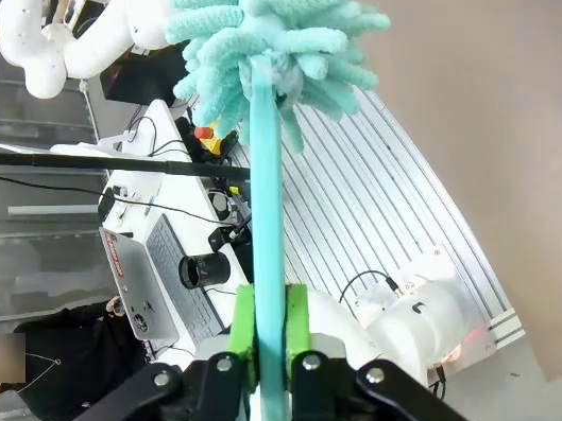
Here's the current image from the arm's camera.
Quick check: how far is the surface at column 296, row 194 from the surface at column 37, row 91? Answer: approx. 69.2cm
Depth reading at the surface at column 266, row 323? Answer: approx. 12.2cm
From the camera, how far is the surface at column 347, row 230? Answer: approx. 83.2cm
